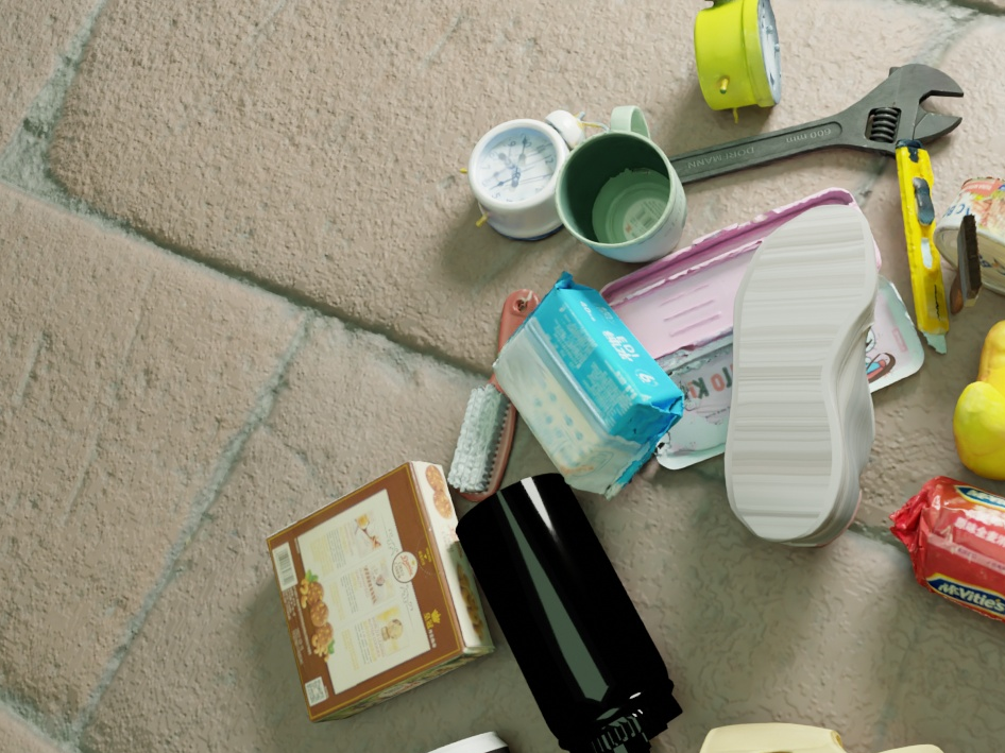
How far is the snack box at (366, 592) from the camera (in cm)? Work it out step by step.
Edge pixels: (348, 494), (404, 693)
True size across the view ≈ 14.9 cm
Size in the image = √((404 - 348)² + (693 - 494)²) = 207 px
Focal length ≈ 970 px
Depth = focal length × true size / size in the image = 970 × 14.9 / 207 = 69.8 cm
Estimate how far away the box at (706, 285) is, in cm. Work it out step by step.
Edge pixels: (656, 454), (923, 346)
True size across the view ≈ 20.8 cm
Size in the image = √((923 - 656)² + (454 - 346)²) = 288 px
Depth = focal length × true size / size in the image = 970 × 20.8 / 288 = 70.1 cm
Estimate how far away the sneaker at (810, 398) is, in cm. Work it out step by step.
Edge pixels: (823, 205), (797, 547)
True size across the view ≈ 22.7 cm
Size in the image = √((823 - 797)² + (547 - 205)²) = 343 px
Depth = focal length × true size / size in the image = 970 × 22.7 / 343 = 64.2 cm
